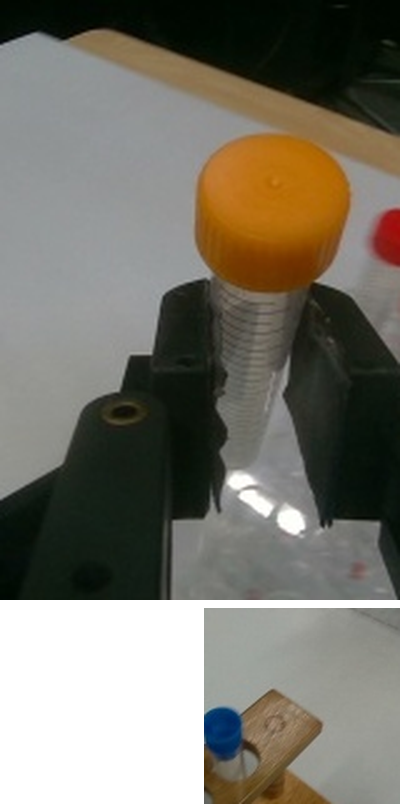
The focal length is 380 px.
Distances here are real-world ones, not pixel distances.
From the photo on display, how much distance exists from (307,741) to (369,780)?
10.1 cm

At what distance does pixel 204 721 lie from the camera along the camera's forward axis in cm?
14.9

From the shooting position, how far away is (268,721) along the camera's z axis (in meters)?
0.197

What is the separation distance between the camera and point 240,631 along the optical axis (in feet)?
1.205

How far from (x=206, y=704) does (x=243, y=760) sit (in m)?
0.149

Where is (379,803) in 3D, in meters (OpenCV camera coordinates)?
(0.052, 0.065, 0.269)

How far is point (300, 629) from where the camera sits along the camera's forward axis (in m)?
0.377

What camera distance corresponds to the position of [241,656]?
0.346 meters

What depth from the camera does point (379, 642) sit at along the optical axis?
375 mm

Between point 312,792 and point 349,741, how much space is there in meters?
0.062

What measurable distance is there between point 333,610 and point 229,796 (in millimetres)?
277

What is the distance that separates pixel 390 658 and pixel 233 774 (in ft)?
0.766

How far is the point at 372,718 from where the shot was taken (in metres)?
0.314

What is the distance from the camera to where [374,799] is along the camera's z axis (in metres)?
0.270

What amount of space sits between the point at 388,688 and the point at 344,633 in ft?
0.253

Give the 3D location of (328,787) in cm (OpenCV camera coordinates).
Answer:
(1.8, 5.5, 27.3)

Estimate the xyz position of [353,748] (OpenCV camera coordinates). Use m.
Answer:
(0.038, 0.031, 0.295)

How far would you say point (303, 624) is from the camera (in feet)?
1.256
